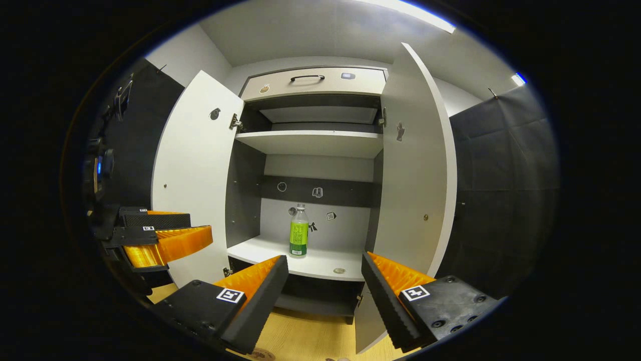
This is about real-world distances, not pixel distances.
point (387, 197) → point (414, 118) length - 196 mm
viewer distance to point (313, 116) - 619 mm
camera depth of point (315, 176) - 630 mm
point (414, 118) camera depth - 194 mm
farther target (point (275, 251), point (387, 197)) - Point (275, 251)
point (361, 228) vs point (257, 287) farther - Point (361, 228)
